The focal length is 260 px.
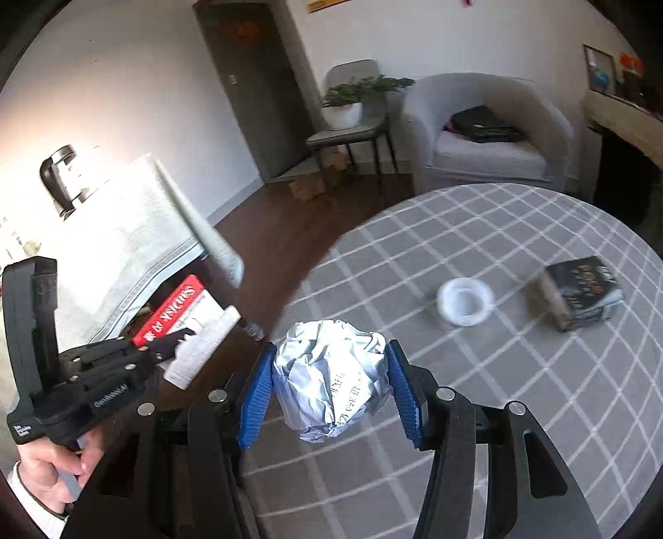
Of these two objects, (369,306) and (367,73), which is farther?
(367,73)

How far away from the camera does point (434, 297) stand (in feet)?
0.627

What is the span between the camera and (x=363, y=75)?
1.111m

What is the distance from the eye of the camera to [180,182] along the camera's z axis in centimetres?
161.7

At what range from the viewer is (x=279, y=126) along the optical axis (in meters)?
2.160

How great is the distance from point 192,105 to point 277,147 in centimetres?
95.5

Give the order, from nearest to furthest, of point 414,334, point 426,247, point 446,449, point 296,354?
point 446,449
point 296,354
point 414,334
point 426,247

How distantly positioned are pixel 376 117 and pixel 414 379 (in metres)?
1.500

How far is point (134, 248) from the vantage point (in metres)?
0.449

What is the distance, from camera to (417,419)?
0.217ft

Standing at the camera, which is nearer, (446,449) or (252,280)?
(446,449)

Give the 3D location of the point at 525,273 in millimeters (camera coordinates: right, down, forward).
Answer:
(170, -6, 175)

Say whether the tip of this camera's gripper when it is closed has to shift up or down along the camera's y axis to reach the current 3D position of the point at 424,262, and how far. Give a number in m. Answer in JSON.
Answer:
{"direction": "up", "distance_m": 0.053}

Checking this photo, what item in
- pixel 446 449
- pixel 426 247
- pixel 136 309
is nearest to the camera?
pixel 446 449

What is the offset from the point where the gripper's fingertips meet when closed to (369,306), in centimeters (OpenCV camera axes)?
(2.9, -1.5, 7.4)

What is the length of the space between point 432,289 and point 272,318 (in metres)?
0.851

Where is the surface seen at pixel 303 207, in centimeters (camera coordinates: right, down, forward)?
(-17.6, -46.6, 160.0)

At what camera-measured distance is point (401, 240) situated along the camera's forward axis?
25.1 centimetres

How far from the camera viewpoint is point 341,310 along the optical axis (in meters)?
0.208

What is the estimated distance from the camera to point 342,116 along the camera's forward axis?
1140 millimetres

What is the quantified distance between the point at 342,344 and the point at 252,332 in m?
0.848

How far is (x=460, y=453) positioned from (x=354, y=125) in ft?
4.776

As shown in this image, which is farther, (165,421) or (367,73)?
(367,73)

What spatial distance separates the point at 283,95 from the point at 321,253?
2.015 metres

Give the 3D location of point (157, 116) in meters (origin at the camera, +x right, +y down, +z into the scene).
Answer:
(-1.289, -1.209, 1.260)

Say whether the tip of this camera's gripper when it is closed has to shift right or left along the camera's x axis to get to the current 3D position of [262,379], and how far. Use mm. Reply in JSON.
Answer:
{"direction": "left", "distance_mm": 28}

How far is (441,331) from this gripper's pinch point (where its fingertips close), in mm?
87
